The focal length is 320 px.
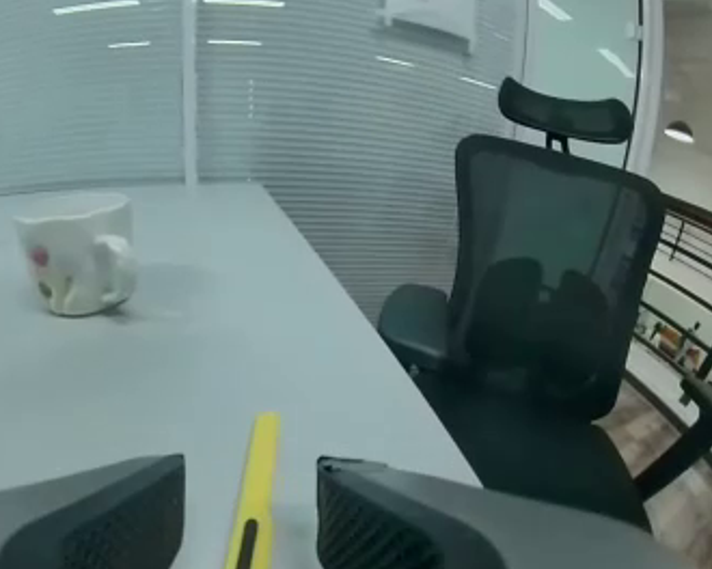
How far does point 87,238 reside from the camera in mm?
178

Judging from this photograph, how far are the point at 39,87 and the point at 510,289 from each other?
4.231ft

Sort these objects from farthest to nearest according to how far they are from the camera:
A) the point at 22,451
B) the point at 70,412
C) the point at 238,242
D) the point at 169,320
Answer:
the point at 238,242 → the point at 169,320 → the point at 70,412 → the point at 22,451

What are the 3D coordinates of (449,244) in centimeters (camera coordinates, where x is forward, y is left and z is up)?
(129.3, -36.0, 15.1)

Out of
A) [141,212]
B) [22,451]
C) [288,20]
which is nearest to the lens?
[22,451]

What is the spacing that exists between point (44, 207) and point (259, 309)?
0.735ft

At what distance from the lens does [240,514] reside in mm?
106

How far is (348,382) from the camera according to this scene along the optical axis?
207 mm

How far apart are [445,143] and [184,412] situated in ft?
3.823

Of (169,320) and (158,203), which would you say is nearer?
(169,320)

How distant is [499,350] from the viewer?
72.6 cm

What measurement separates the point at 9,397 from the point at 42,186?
36.25 inches

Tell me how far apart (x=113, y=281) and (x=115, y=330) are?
1.54 inches

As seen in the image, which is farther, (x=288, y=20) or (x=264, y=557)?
(x=288, y=20)

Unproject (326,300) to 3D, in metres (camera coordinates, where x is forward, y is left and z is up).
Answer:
(0.302, 0.026, -0.015)

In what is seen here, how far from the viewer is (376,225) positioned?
1130mm

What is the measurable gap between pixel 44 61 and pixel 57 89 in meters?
0.092

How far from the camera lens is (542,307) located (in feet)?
2.392

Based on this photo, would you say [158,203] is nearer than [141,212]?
No

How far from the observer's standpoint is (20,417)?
0.353 feet

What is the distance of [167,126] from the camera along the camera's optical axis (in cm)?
72.9

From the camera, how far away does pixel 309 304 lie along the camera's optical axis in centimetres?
28.9

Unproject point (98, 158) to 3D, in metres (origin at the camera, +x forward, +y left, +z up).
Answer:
(0.676, 0.680, 0.369)
